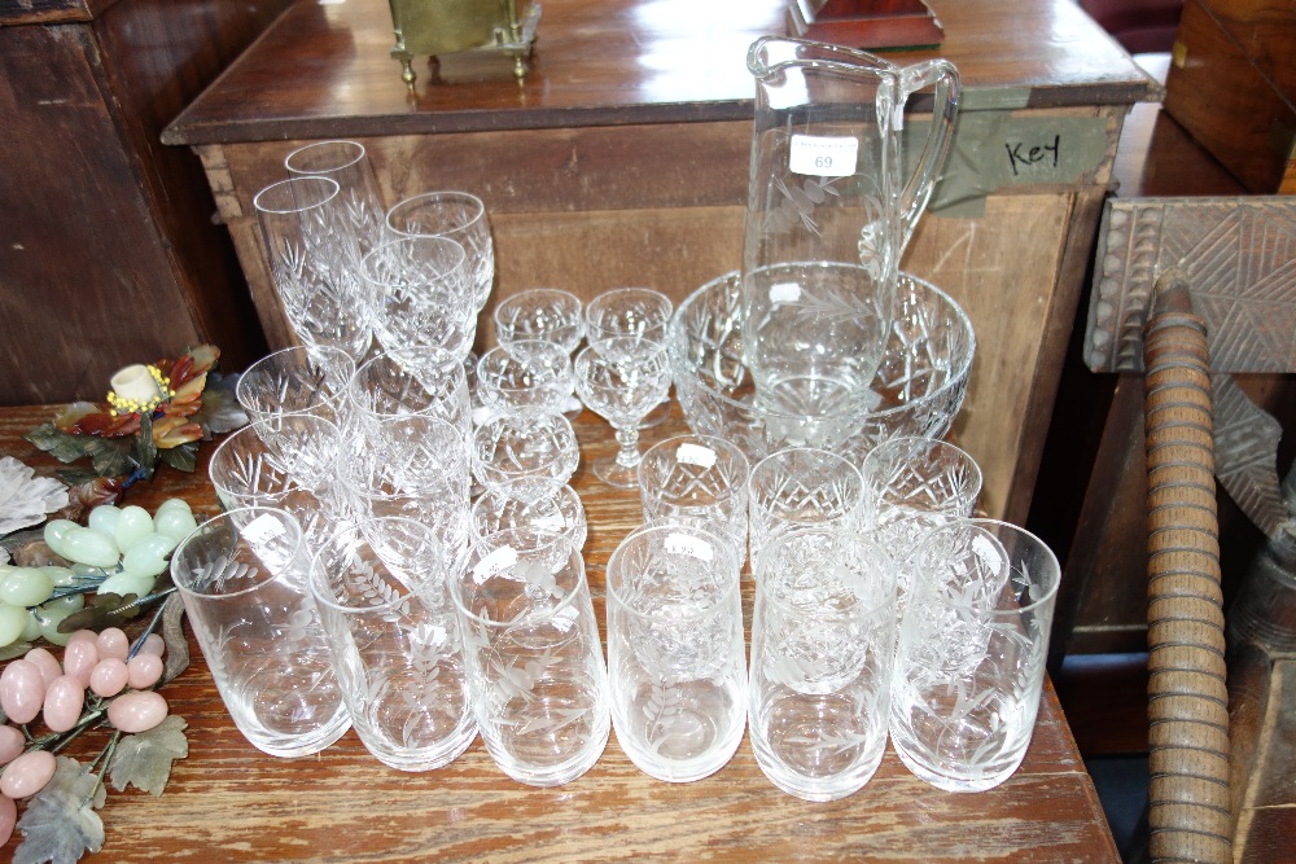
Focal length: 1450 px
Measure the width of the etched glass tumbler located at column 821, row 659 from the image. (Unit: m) approx. 0.069 m
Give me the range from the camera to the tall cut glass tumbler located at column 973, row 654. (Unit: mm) approx. 738 mm
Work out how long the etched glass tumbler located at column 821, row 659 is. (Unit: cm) approx. 13.8 cm
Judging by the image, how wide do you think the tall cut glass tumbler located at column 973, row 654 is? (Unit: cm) approx. 7.3 cm
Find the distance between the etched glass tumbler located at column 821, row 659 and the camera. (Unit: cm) approx. 73.7 cm
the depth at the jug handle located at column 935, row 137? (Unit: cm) approx. 85.7 cm
